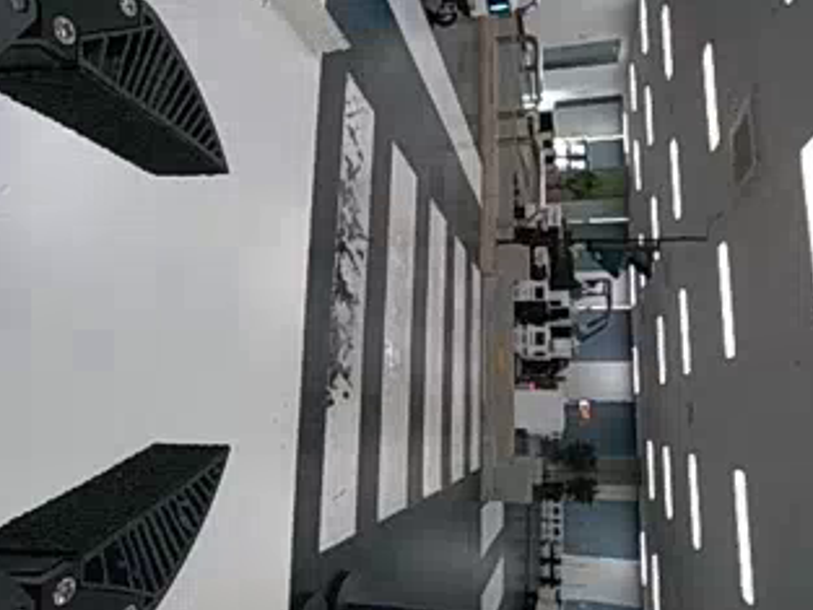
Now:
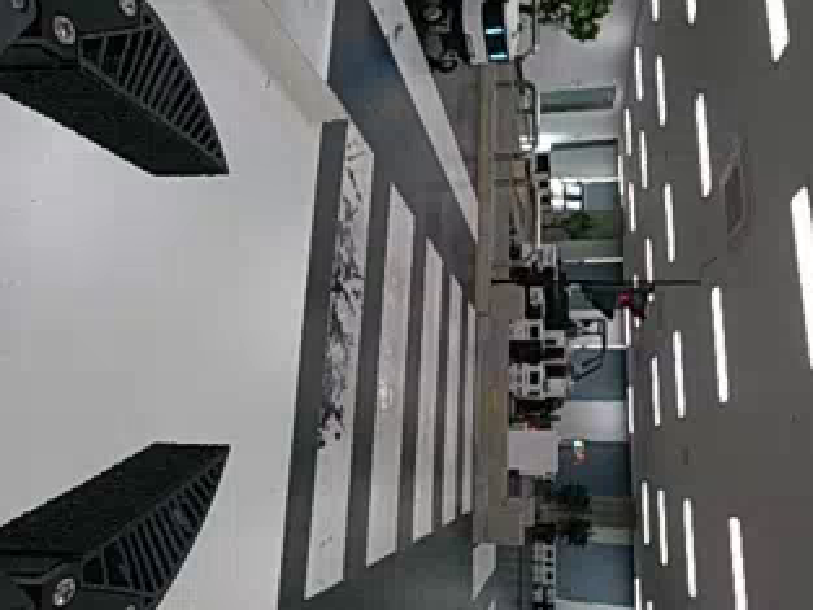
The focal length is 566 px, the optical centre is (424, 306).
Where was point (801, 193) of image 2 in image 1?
[812, 141]
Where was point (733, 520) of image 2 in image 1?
[738, 472]
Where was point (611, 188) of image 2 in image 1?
[616, 146]
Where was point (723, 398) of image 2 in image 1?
[729, 354]
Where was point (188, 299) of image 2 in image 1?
[190, 226]
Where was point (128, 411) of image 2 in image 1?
[134, 334]
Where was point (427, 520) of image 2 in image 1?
[436, 478]
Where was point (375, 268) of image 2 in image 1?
[379, 229]
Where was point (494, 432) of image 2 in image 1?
[501, 392]
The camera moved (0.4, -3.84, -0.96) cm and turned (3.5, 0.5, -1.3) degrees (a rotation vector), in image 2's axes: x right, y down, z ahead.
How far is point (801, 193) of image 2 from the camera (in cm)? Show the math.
Same point in image 1: (812, 141)
Lens distortion: small
With the camera's turn undone = (812, 141) rotated by (-3.5, -0.5, 1.3) degrees = (802, 187)
Disparity in y = 187 - 193 = -6 px, too small to triangulate
Depth by eye ≈ 393.8 cm
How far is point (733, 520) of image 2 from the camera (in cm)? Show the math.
Same point in image 1: (738, 472)
Lens distortion: small
With the camera's turn undone = (738, 472) rotated by (-3.5, -0.5, 1.3) degrees = (734, 517)
Disparity in y = 517 - 520 = -3 px, too small to triangulate
Depth by eye ≈ 563.2 cm
